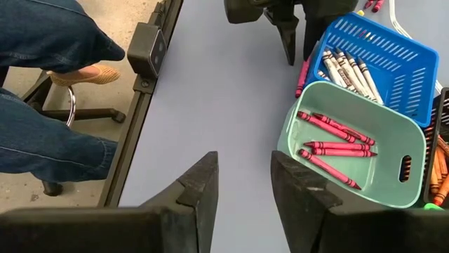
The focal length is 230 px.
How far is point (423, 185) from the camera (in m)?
0.253
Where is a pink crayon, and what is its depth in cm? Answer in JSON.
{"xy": [304, 154], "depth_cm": 28.4}
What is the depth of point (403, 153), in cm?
27.3
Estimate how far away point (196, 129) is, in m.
0.285
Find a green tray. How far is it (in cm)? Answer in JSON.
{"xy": [325, 99], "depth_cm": 27.9}
